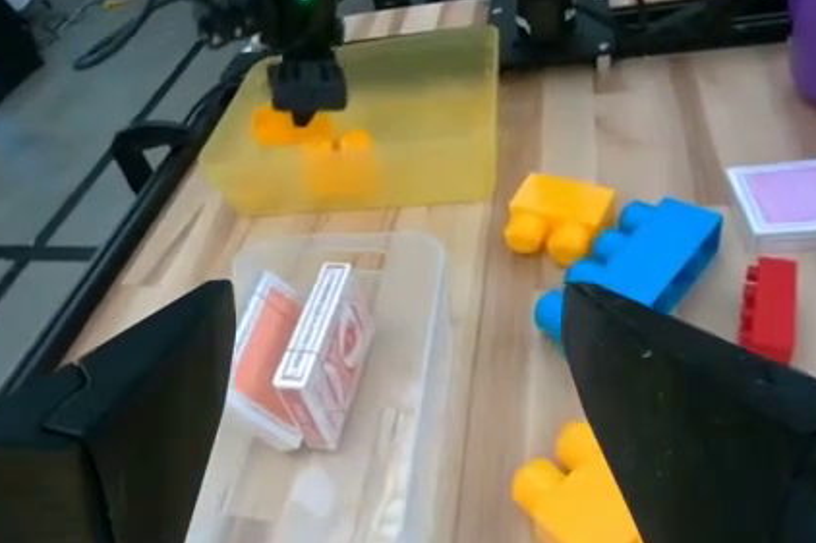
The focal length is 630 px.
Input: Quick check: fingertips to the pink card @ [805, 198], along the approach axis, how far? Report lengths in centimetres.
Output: 28 cm
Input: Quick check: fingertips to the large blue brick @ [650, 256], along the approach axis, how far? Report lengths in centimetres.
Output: 26 cm
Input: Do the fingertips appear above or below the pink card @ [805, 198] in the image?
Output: below
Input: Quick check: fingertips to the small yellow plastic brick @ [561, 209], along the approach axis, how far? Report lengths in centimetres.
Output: 31 cm
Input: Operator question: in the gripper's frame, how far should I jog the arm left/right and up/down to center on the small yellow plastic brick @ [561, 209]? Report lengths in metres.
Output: 0.14 m to the right / 0.10 m down
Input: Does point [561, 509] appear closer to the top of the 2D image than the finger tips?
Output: no
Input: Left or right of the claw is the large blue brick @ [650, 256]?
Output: right
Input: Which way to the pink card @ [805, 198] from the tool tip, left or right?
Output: right
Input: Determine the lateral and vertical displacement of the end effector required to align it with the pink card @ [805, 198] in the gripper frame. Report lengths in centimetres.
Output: 28 cm to the right / 8 cm down
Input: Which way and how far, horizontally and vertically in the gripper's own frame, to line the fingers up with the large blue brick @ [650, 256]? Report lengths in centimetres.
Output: 18 cm to the right / 11 cm down
